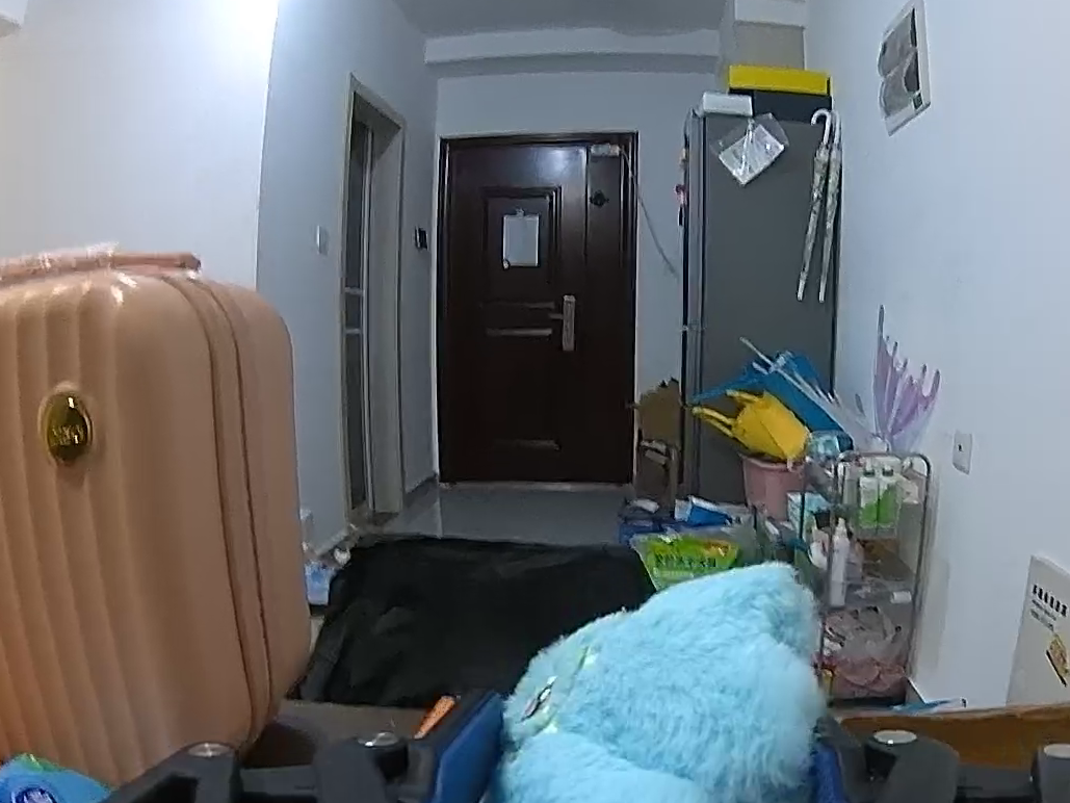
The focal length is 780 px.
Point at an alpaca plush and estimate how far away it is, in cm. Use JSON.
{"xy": [657, 735], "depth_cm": 12.1}
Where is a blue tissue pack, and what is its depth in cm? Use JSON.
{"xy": [51, 797], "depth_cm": 22.6}
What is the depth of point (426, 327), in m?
4.404
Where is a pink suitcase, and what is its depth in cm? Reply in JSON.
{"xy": [57, 538], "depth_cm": 24.8}
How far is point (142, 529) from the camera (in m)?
0.254
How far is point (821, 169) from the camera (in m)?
2.635
